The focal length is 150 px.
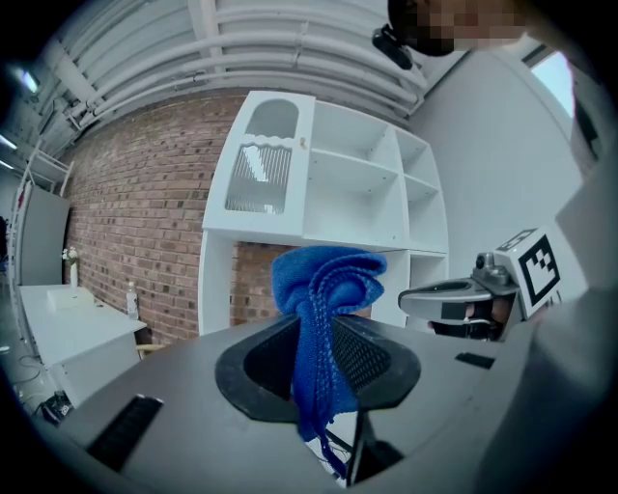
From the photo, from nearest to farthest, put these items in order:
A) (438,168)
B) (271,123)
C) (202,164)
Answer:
(271,123)
(202,164)
(438,168)

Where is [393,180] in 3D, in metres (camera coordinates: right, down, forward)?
(0.355, -0.277, 0.552)

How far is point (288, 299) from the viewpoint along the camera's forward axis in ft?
0.365

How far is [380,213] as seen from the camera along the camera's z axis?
637 mm

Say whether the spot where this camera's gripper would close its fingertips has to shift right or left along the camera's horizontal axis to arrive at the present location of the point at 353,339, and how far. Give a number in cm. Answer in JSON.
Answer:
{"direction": "right", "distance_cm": 1.8}

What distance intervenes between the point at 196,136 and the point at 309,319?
1191mm

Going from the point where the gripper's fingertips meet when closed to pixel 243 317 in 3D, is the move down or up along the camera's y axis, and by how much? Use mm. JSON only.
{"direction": "down", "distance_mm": 309}

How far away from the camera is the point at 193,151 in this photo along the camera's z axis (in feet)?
2.130

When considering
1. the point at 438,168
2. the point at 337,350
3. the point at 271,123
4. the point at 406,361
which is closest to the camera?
the point at 406,361

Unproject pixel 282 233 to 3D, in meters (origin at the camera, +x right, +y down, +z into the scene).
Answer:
(-0.080, -0.030, 0.395)

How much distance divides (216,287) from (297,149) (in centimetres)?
54.8

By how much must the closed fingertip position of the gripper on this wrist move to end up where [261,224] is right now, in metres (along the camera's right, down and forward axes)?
(-0.146, -0.110, 0.278)

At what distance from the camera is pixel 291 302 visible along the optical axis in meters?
0.108

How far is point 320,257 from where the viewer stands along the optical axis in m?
0.111

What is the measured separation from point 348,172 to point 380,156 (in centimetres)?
26.4

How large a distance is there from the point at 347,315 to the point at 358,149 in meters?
0.930

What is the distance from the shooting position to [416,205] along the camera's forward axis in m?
0.707

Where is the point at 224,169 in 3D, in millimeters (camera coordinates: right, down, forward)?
(-270, -235, 383)

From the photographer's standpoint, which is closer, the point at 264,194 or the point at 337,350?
the point at 337,350

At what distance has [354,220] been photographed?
2.327 feet

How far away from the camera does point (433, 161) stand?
23.04 inches

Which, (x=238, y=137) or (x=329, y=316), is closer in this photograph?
(x=329, y=316)

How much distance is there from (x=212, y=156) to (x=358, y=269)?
3.224 feet

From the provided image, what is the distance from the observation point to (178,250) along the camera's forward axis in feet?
1.968

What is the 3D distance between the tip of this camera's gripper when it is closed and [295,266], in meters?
0.041

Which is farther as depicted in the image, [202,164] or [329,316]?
[202,164]

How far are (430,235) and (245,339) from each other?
855 millimetres
